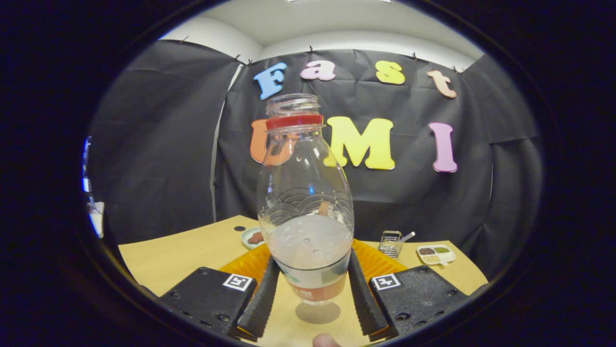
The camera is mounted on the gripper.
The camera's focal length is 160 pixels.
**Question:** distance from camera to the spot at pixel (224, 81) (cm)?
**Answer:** ~88.9 centimetres

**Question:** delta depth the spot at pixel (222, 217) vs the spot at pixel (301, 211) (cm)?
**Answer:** ~85.0 centimetres

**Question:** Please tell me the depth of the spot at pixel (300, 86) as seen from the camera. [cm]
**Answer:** ~83.0 centimetres

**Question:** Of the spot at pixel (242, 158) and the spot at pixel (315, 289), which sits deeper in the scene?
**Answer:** the spot at pixel (242, 158)

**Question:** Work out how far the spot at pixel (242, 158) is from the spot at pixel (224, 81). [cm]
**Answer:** ~83.8 centimetres

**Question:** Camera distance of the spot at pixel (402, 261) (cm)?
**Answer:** ~40.2 centimetres

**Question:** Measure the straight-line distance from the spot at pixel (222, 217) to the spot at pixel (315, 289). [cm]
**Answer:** ~106.0 centimetres

